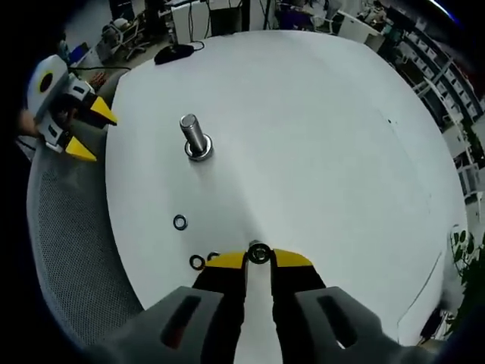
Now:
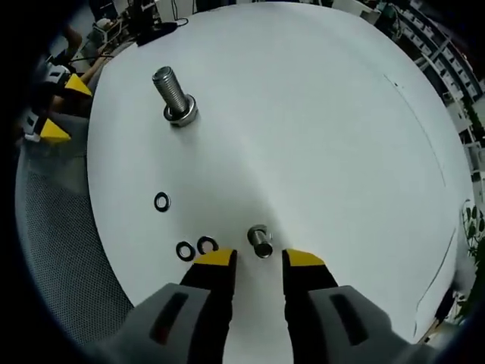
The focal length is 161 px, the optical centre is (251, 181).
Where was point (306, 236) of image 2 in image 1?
hidden
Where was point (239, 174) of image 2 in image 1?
[244, 207]
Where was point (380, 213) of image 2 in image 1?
[358, 242]
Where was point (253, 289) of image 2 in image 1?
[249, 295]
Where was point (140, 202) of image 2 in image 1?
[160, 220]
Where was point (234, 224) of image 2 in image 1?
[238, 244]
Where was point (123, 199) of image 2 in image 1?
[143, 216]
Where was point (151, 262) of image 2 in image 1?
[166, 270]
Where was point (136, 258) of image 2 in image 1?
[152, 265]
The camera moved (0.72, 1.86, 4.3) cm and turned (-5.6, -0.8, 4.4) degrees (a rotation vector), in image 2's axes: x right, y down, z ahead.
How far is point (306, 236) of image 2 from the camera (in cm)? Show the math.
Same point in image 1: hidden, so can't triangulate
Depth by eye ~ 13.5 cm
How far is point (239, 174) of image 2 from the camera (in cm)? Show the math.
Same point in image 1: (244, 207)
Lens distortion: small
Corrected for the turn = (244, 207) rotated by (5.6, 0.8, -4.4) degrees = (248, 191)
Disparity in y = 191 - 174 = 17 px
Pixels from centre = 191 - 181 = 10 px
Depth = (focal length * move down - pixels from centre * move ahead) / disparity = (161 * 1.86 - 10 * 4.3) / 17 = (299.46 - 43) / 17 = 256.46 / 17 = 15.1 cm
